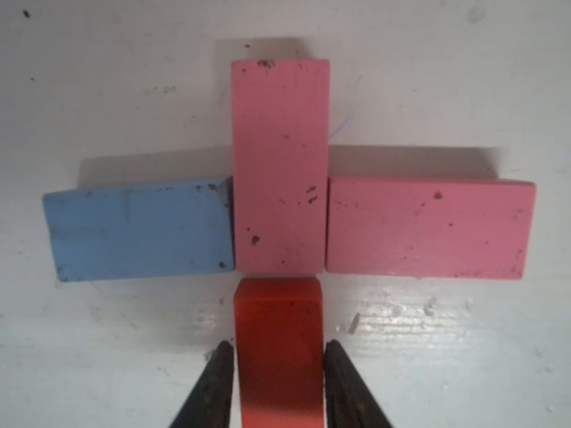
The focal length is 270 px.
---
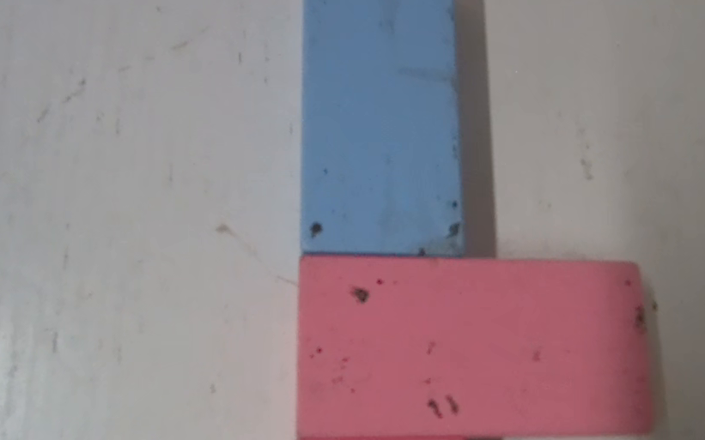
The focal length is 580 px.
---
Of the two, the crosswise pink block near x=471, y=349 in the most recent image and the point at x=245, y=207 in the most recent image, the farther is the point at x=245, y=207 in the most recent image.
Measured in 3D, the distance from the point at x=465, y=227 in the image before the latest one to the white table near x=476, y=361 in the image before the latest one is 5.7 cm.
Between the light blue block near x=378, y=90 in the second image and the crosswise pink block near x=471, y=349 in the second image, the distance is 4.5 cm.
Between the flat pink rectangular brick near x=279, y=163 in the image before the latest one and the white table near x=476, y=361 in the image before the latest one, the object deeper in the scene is the white table.
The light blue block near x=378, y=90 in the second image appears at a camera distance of 10.6 cm.
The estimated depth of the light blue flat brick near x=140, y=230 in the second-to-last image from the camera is 8.4 cm.
